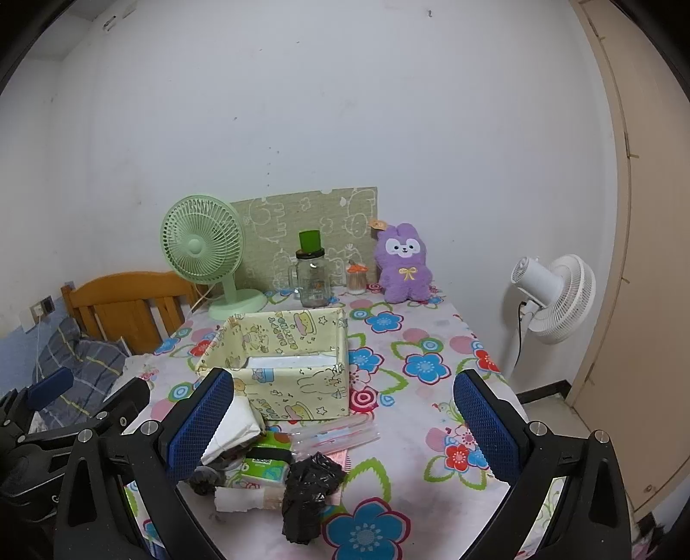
In this picture, how far from the camera is the point at (395, 219), in cm?

about 72.1 cm

Could you check if the point at (259, 255) is closer to the camera than 59 cm? Reply YES or NO.

NO

Pick the farther one: the point at (405, 94) or the point at (484, 369).

the point at (405, 94)

What is the distance between the camera and the point at (316, 516), in cm?

about 18.2 cm

